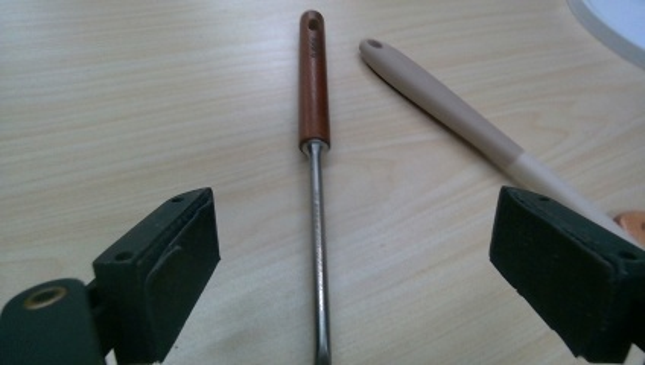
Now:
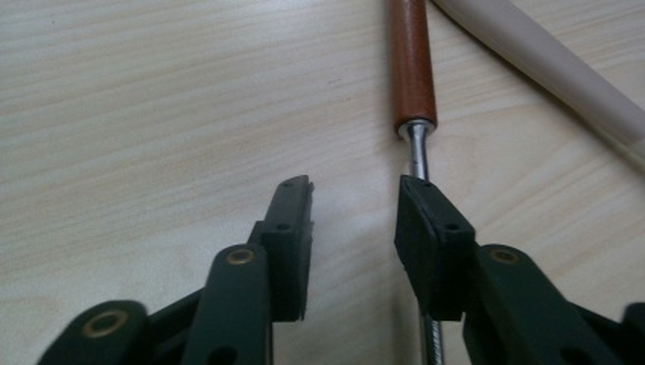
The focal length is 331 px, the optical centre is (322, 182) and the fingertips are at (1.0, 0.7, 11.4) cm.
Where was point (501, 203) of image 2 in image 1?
[412, 206]
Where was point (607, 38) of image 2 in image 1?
[501, 96]
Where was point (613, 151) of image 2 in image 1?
[503, 174]
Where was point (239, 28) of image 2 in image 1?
[223, 81]
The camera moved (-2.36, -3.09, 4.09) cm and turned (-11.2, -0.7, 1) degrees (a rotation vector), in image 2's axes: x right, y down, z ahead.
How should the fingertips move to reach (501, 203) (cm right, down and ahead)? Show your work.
In image 1: (412, 206)
Lens distortion: small
Corrected for the turn = (412, 206) rotated by (11.2, 0.7, -1) degrees = (417, 139)
Disparity in x = 417 - 501 = -84 px
Pixels from centre = 417 - 322 = 95 px
Depth = (focal length · move right - pixels from centre · move ahead) / disparity = (331 · (-2.36) - 95 · 4.09) / (-84) = (-781.16 - 388.55) / (-84) = -1169.71 / (-84) = 13.9 cm
Right of the camera = (x - centre x) · depth / focal length = (501 - 322) · 13.9 / 331 = 7.5 cm
Down from the camera = (y - centre y) · depth / focal length = (203 - 182) · 13.9 / 331 = 0.9 cm
From the fingertips = (right, down, depth) - fingertips = (7.5, 0.9, 13.9) - (1.0, 0.7, 11.4) = (6.5, 0.2, 2.5) cm
Between the fingers? no
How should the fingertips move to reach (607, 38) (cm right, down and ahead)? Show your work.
In image 1: (501, 96)
Lens distortion: small
Corrected for the turn = (501, 96) rotated by (11.2, 0.7, -1) degrees = (518, 18)
Disparity in x = 518 - 607 = -89 px
Pixels from centre = 518 - 322 = 196 px
Depth = (focal length · move right - pixels from centre · move ahead) / disparity = (331 · (-2.36) - 196 · 4.09) / (-89) = (-781.16 - 801.64) / (-89) = -1582.8 / (-89) = 17.8 cm
Right of the camera ≈ 15.5 cm
Down from the camera ≈ -7.8 cm
From the fingertips = (right, down, depth) - fingertips = (15.5, -7.8, 17.8) - (1.0, 0.7, 11.4) = (14.5, -8.5, 6.4) cm
Between the fingers? no
